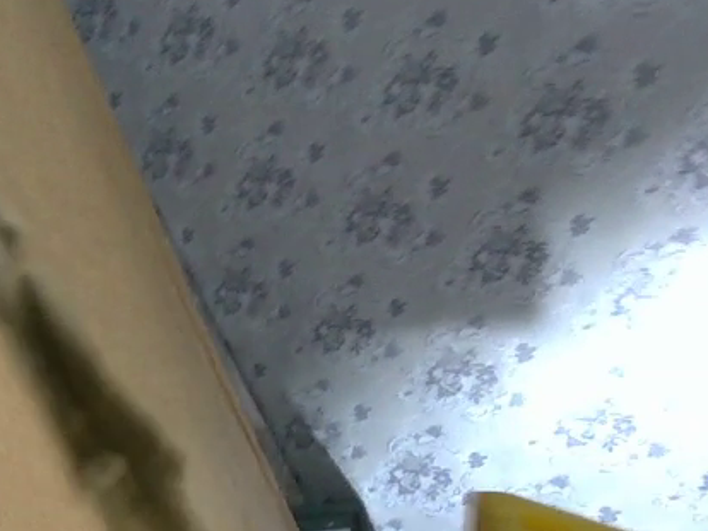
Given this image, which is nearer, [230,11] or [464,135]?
[464,135]

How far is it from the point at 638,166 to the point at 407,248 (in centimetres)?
14.5

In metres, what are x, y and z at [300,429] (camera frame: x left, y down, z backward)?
(0.041, 0.124, -0.503)

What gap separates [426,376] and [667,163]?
198mm

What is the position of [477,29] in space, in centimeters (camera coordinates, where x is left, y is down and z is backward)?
(-7.1, -13.4, -38.1)

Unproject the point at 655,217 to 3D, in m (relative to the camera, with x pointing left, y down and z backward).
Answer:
(-0.165, -0.026, -0.364)

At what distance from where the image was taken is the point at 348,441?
1.598 feet

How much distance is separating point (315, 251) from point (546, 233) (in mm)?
156

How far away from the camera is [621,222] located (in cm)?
37.2

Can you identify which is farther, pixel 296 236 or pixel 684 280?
pixel 296 236

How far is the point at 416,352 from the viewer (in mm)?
446

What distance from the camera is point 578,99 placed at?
36.7 cm

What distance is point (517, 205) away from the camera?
395 millimetres

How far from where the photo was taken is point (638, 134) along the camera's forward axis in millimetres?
358

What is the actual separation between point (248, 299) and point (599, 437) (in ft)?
0.846

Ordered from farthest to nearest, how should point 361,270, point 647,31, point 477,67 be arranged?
point 361,270 > point 477,67 > point 647,31

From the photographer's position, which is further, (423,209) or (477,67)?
(423,209)

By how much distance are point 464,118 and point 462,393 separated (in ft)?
0.579

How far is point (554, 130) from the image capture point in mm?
376

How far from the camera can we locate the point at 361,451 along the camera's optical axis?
1.587 feet

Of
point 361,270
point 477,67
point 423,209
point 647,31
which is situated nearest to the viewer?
point 647,31

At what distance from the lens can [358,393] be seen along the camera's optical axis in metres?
0.474

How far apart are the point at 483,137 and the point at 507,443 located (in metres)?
0.197
